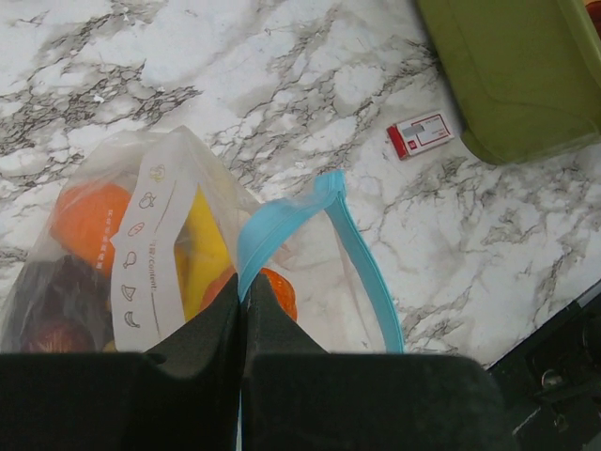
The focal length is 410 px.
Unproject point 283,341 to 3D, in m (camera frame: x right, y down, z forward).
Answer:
(-0.004, 0.024, 0.083)

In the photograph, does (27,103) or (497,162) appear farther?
(497,162)

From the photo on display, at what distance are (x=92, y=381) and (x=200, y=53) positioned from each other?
39.8cm

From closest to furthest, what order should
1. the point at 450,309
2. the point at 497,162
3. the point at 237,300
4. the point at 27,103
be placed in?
the point at 237,300
the point at 27,103
the point at 450,309
the point at 497,162

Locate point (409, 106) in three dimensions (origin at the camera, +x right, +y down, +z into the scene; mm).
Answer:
(119, -131, 461)

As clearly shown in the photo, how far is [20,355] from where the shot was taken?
32mm

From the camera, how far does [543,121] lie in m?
0.389

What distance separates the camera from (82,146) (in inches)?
12.70

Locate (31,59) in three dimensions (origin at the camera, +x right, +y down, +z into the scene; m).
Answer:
(-0.225, -0.139, 0.321)

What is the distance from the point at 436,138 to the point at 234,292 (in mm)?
383

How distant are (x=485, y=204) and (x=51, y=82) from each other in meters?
0.451

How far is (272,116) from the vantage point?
1.295 feet

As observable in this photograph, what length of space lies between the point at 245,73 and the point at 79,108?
0.155 metres

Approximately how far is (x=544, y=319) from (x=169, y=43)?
1.604ft

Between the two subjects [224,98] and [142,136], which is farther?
[224,98]

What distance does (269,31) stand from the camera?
1.355ft

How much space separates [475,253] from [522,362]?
0.410 feet

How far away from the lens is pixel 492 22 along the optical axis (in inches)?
15.60

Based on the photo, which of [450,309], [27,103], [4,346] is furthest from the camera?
[450,309]

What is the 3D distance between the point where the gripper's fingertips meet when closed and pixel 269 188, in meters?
0.238

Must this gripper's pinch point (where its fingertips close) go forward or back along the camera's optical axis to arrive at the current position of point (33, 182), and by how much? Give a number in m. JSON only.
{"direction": "forward", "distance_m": 0.155}

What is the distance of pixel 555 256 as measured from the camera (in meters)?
0.498

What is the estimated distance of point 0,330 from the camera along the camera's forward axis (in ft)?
0.905

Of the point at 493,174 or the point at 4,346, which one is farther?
the point at 493,174

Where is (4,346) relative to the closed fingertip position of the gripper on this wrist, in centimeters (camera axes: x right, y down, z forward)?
(-19.4, 6.7, 12.5)

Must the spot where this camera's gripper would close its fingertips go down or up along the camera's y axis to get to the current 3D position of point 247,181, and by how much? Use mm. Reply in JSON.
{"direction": "up", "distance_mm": 60}

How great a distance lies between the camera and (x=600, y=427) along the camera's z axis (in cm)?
46.6
